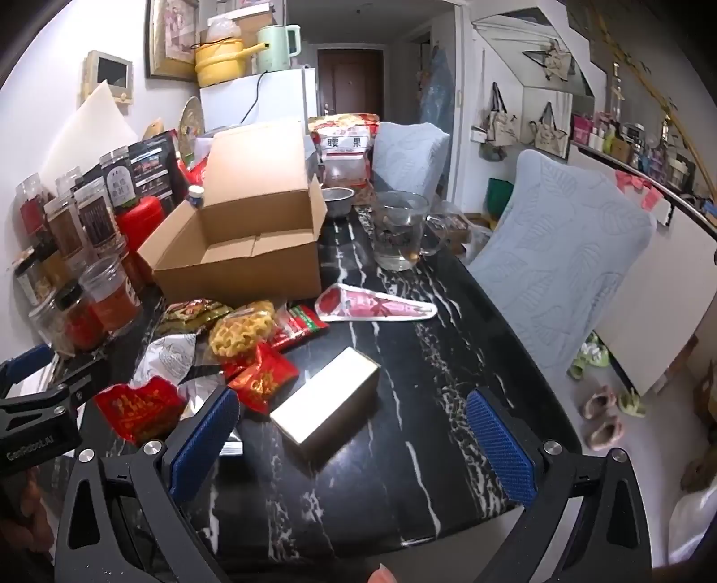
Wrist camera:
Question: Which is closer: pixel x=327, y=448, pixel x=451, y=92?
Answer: Pixel x=327, y=448.

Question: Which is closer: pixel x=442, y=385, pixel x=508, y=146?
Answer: Pixel x=442, y=385.

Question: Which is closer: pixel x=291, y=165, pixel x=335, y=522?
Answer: Pixel x=335, y=522.

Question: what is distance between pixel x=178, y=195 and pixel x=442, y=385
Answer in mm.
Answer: 616 millimeters.

